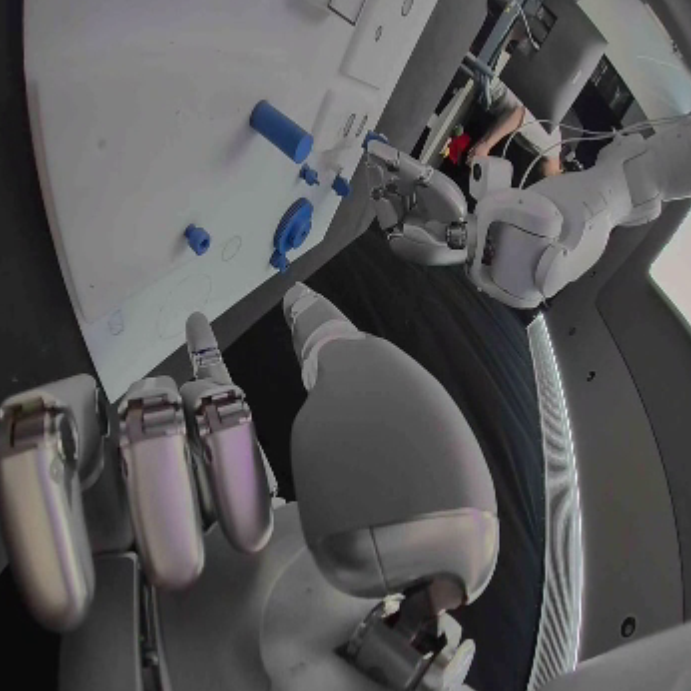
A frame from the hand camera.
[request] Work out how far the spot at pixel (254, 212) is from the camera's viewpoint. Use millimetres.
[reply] 210
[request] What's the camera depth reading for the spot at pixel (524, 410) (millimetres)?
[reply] 1461
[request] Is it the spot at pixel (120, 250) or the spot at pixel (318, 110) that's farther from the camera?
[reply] spot at pixel (318, 110)
